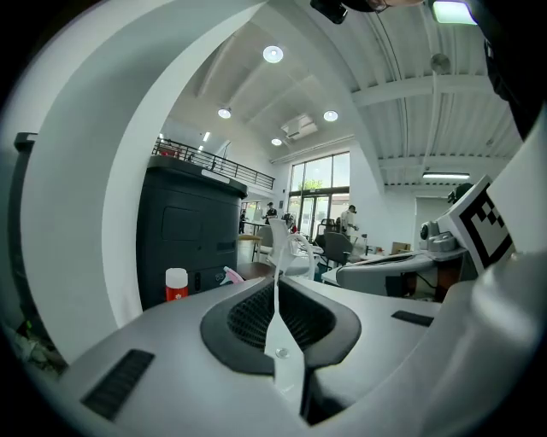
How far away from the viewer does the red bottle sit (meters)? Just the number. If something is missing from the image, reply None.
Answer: 0.26
